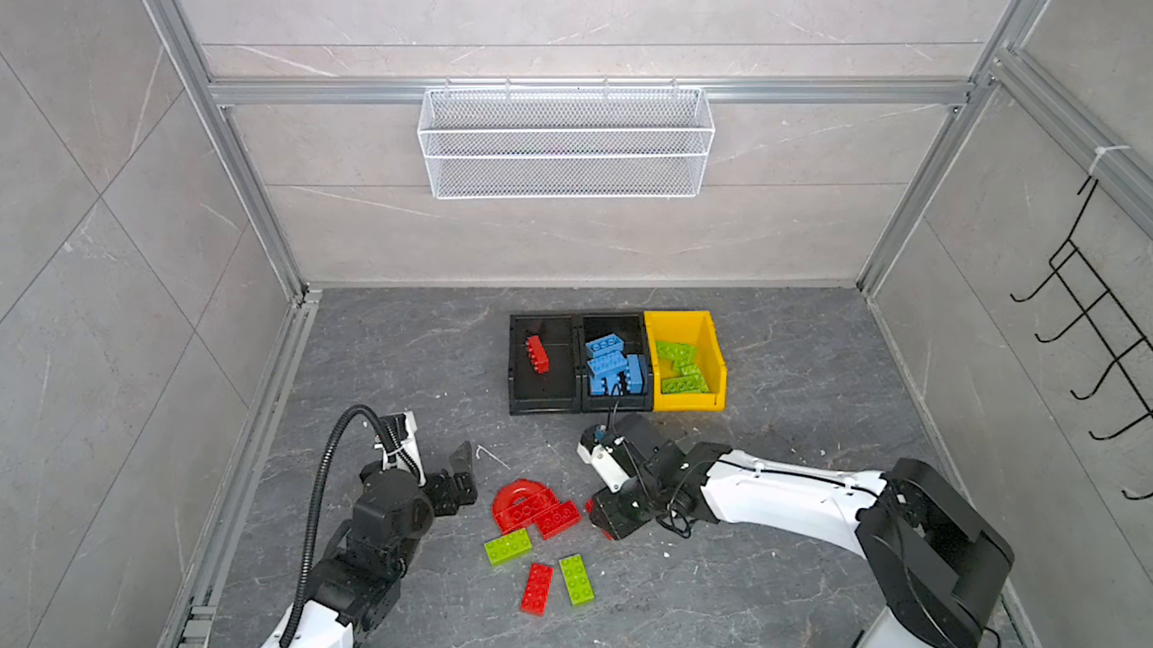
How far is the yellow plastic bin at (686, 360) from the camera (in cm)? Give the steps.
Endpoints: (680, 306), (692, 413)
Actual size ≈ 19.5 cm
Size in the image = sqrt((692 - 680)^2 + (413 - 306)^2) = 108 px
Focal length ≈ 600 px
Depth = focal length * actual size / size in the image = 600 * 19.5 / 108 = 108.3 cm
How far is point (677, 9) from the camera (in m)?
0.851
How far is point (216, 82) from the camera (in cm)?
92.6
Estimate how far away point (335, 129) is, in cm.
99.1
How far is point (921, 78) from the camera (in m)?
0.937
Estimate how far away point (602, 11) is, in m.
0.856
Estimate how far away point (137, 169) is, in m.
0.797
